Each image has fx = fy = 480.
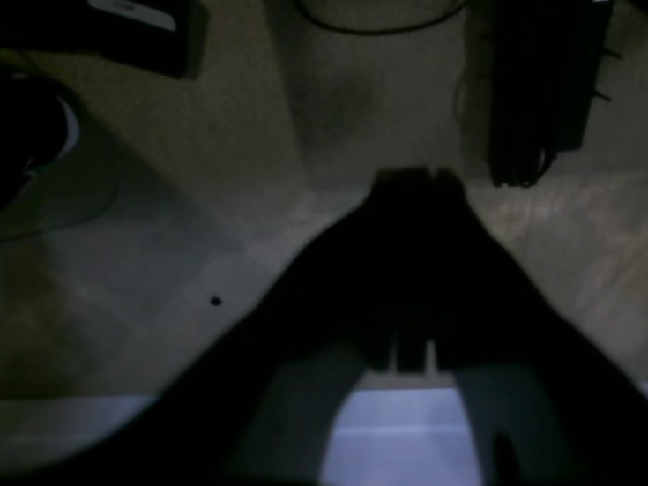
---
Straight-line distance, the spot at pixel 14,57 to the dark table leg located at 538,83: 68.2 cm.
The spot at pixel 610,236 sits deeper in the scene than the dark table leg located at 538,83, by 23.6 cm.
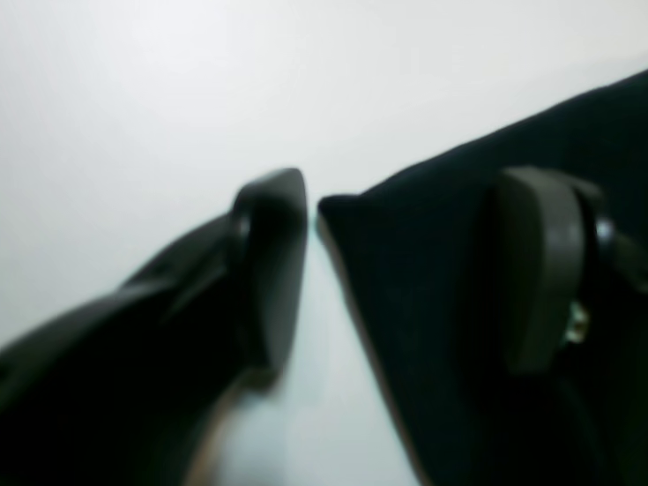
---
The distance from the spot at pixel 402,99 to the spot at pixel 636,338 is 8.4 cm.
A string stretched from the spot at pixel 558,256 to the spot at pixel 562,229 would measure 0.4 cm.
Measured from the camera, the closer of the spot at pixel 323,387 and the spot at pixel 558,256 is the spot at pixel 558,256.
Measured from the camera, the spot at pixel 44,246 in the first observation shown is 98.9 cm away.
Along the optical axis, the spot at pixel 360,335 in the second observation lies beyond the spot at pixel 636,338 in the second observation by 4.6 cm.
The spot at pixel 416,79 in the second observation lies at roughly 12.8 cm from the camera.
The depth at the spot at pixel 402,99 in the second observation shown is 12.7 cm.
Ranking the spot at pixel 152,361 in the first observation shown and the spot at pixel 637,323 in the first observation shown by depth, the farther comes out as the spot at pixel 152,361 in the first observation shown.
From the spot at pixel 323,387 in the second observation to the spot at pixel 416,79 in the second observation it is 8.4 cm.
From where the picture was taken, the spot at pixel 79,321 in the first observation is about 116.1 cm away.
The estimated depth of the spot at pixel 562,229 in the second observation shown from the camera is 7.4 cm.
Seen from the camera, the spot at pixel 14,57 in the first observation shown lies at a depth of 69.6 cm.
